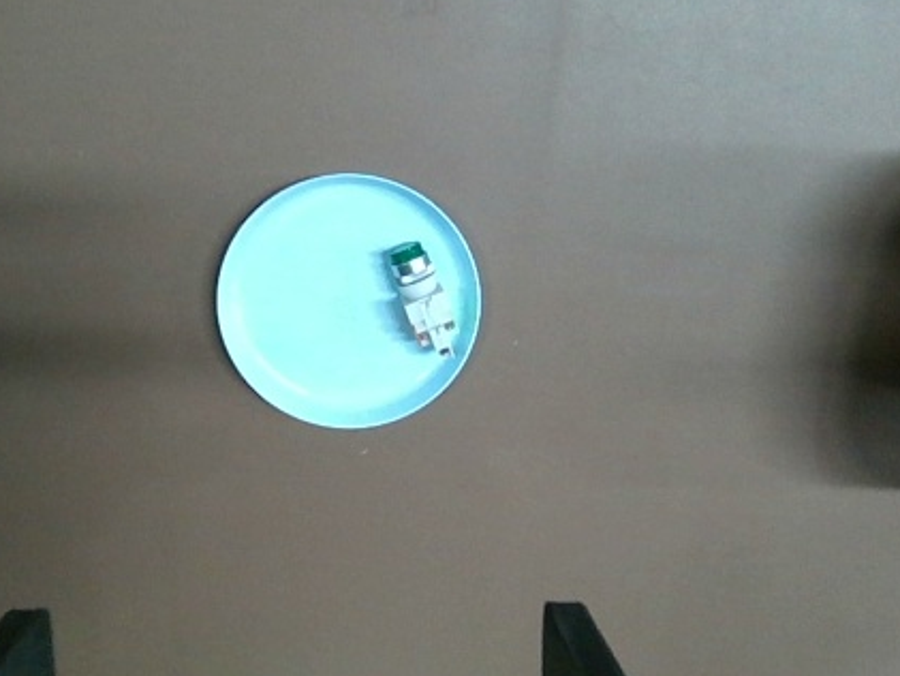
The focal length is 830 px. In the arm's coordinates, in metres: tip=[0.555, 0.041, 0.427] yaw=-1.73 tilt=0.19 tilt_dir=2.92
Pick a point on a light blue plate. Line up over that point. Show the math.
Light blue plate: at (313, 321)
Where the gripper would land: (347, 227)
Gap right in the image ≈ -0.027 m
Gap up in the image ≈ -0.068 m
Image right, in the arm's axes = (cos(yaw), sin(yaw)) = (cos(-1.73), sin(-1.73)) = (-0.159, -0.987)
Image up, in the arm's axes = (-sin(yaw), cos(yaw)) = (0.987, -0.159)
Move = gap right × image right + gap up × image up = -0.027 × (-0.159, -0.987) + (-0.068) × (0.987, -0.159) = (-0.063, 0.037) m
Target = tip + move = (0.555, 0.041) + (-0.063, 0.037) = (0.492, 0.078) m
Length of the move = √((-0.063)² + 0.037²) = 0.073 m
Lined up already (within 0.02 m)? 0.073 ≥ 0.02, so no
